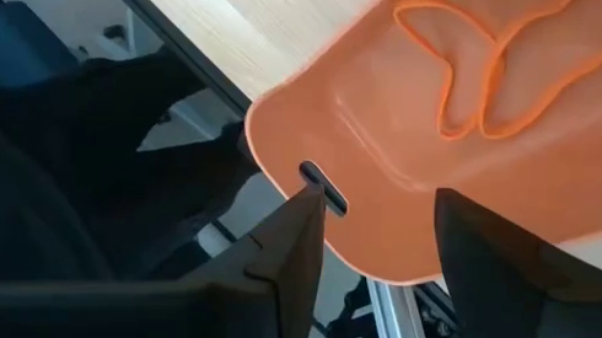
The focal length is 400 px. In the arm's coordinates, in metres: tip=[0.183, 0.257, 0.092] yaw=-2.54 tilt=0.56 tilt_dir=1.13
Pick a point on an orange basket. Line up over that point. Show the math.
Orange basket: at (525, 86)
Spot straight below the gripper: (467, 67)
Gap right in the picture ~ 0.025 m
Gap up in the picture ~ -0.003 m
Picture right, in the arm's axes = (cos(yaw), sin(yaw)) = (cos(-2.54), sin(-2.54)) = (-0.824, -0.566)
Picture up, in the arm's axes = (-sin(yaw), cos(yaw)) = (0.566, -0.824)
Move = gap right * picture right + gap up * picture up = 0.025 * (-0.824, -0.566) + (-0.003) * (0.566, -0.824) = (-0.022, -0.012) m
Goal = tip + move = (0.183, 0.257) + (-0.022, -0.012) = (0.161, 0.245) m
Distance to move = sqrt((-0.022)**2 + (-0.012)**2) = 0.025 m
Lined up to begin with (within 0.02 m)? 0.025 >= 0.02, so no
